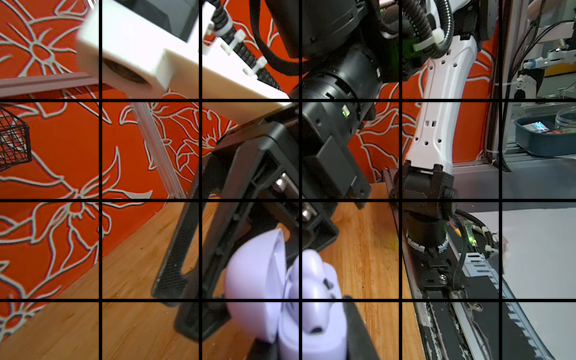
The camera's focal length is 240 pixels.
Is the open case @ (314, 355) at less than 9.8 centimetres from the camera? Yes
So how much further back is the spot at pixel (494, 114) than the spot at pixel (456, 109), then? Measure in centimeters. 22.1 centimetres
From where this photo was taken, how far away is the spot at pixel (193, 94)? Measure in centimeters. 13.1 centimetres
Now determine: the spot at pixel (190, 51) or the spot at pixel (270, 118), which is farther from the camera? The spot at pixel (270, 118)
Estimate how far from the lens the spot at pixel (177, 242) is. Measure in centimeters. 13.8 centimetres
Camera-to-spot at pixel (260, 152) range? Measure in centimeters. 10.2 centimetres
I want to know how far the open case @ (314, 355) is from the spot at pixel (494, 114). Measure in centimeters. 74.9 centimetres
